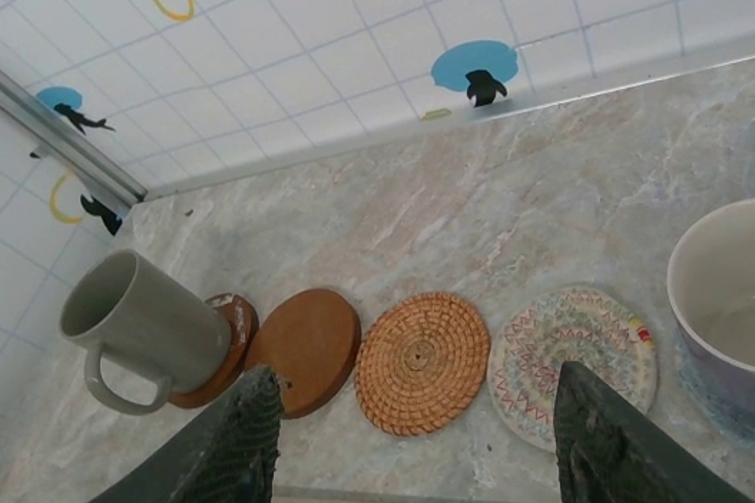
(1) In a per-half count of items, which half's total, left or right, does the grey mug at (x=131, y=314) not add to? Answer in JSON.
Solution: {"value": "right"}
(2) Imagine arms parked at each side of the frame. Which arm, left or right, would need to stretch less to reach the grey mug? Answer in JSON.
Solution: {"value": "left"}
